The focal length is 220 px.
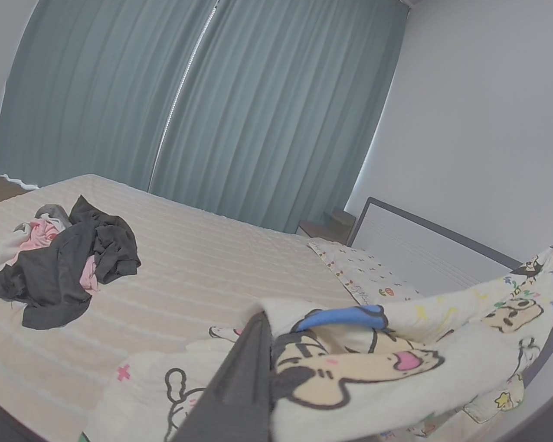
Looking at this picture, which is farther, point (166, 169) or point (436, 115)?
point (166, 169)

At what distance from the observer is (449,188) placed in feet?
3.43

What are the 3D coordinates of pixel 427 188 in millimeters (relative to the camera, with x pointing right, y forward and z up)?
(919, 1201, 182)

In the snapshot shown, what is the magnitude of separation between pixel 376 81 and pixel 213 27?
1.46 metres

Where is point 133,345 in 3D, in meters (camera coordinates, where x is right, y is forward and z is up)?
(-0.306, 0.405, -0.276)

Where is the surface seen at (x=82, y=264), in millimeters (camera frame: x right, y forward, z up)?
(-504, 471, -126)

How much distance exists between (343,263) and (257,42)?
167.4 cm

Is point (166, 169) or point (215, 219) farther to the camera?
point (166, 169)

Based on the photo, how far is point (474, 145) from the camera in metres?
0.92

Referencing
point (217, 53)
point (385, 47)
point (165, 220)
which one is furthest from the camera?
point (385, 47)

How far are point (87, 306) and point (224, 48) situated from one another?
1767 mm

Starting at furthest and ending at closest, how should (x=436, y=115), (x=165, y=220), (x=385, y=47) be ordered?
(x=385, y=47) → (x=436, y=115) → (x=165, y=220)

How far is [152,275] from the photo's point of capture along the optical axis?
653mm

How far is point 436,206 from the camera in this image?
43.75 inches

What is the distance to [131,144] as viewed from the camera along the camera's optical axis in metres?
1.45

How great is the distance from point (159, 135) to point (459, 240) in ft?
6.55

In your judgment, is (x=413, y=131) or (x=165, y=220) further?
(x=413, y=131)

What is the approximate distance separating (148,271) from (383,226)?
1.42 m

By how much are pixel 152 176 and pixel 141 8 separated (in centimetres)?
137.2

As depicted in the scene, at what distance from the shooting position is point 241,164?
169.2 centimetres

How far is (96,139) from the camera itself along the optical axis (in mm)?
1373

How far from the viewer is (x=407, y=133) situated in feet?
4.72

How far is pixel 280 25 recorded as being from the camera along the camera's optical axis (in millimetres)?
1373
